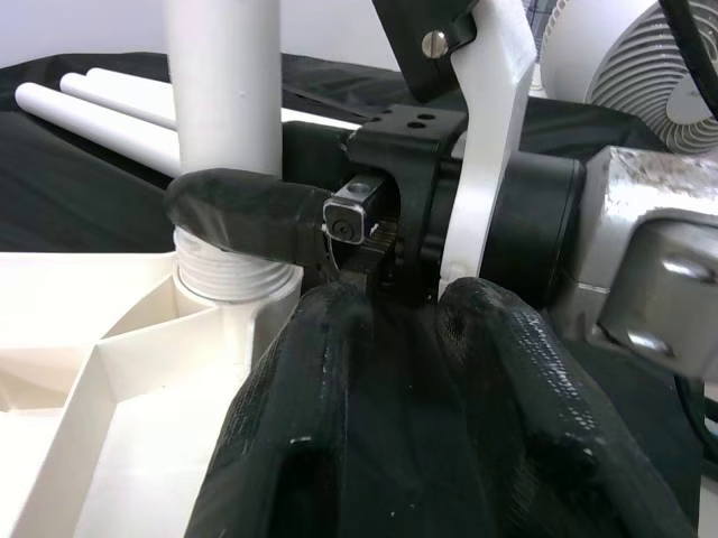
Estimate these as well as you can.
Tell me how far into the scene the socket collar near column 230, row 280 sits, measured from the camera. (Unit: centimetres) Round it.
About 17 centimetres from the camera.
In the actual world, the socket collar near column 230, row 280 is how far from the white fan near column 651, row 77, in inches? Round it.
That's roughly 22 inches.
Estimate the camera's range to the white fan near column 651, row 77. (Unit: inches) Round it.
The white fan near column 651, row 77 sits about 21 inches away.
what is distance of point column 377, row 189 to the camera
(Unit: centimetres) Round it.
Maybe 13 centimetres.
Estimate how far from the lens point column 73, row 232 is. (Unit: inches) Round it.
I'd say 9 inches.
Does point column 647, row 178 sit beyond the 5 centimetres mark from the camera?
Yes
